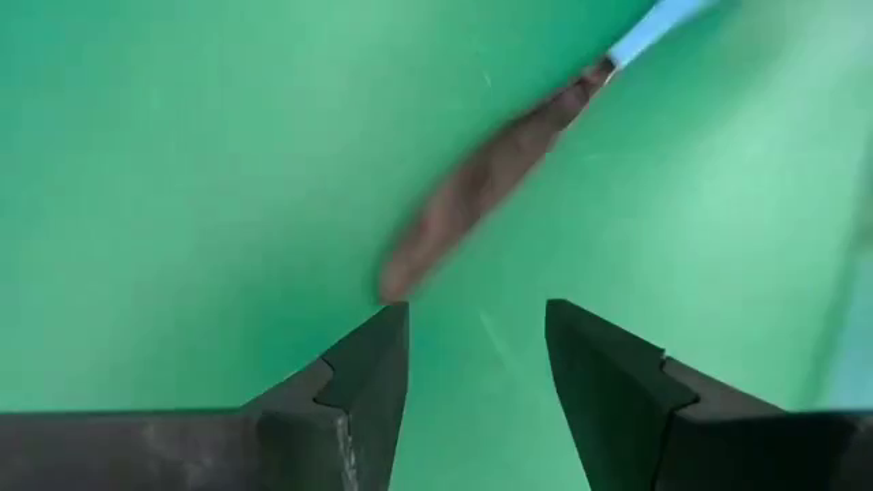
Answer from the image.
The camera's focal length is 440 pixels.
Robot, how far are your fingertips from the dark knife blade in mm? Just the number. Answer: 61
